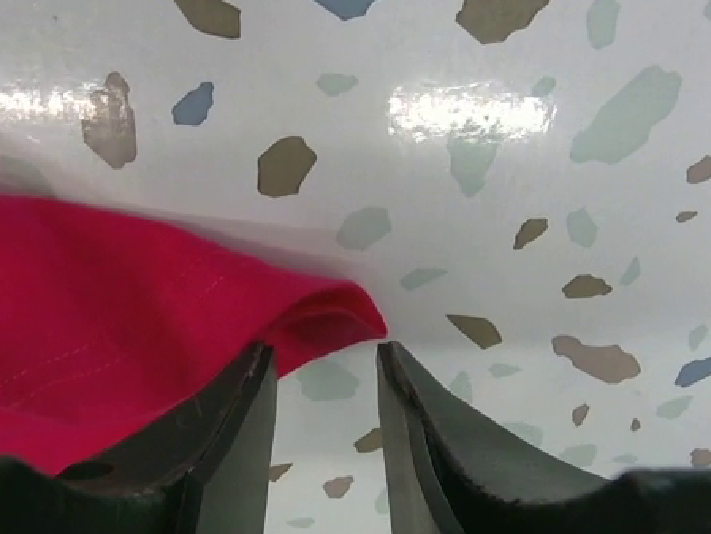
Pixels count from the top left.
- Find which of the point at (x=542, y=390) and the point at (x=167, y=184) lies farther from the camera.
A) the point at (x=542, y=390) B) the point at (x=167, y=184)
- A
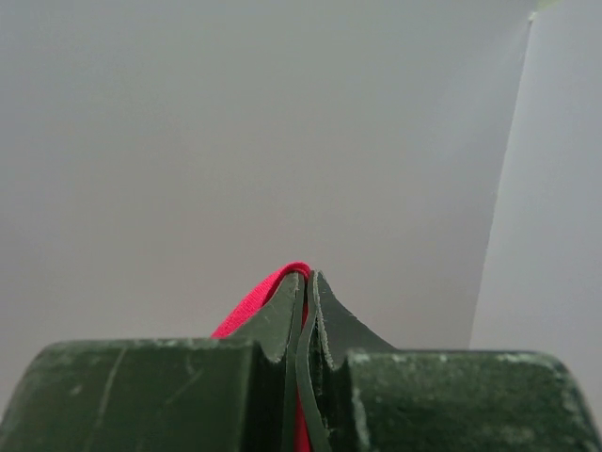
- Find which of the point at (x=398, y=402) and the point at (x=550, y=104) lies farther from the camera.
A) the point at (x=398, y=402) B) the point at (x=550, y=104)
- B
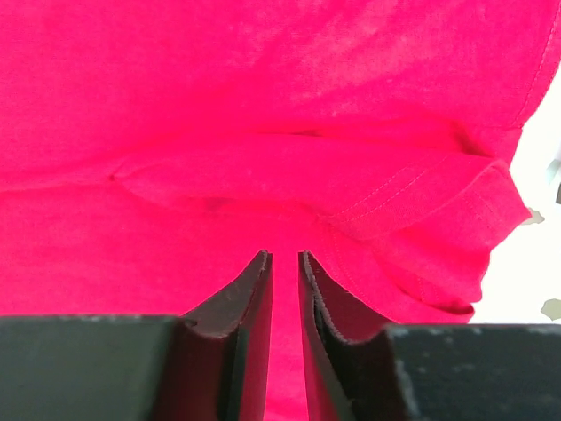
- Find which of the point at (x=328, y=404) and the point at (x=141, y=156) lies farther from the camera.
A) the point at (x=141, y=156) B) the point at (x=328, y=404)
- A
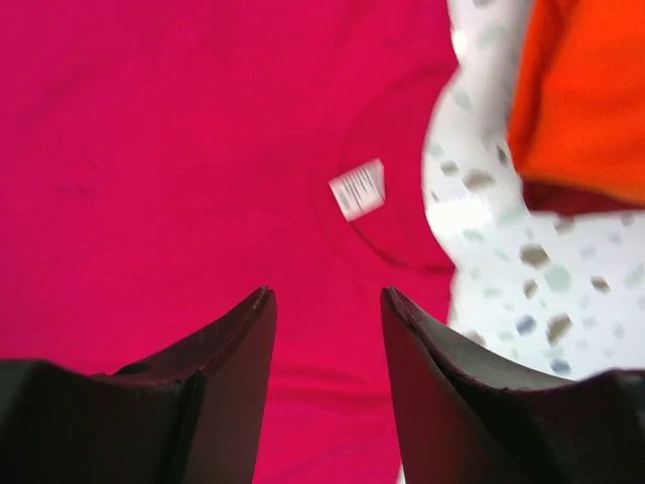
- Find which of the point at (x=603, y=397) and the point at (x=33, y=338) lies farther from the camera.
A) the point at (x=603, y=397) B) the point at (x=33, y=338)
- B
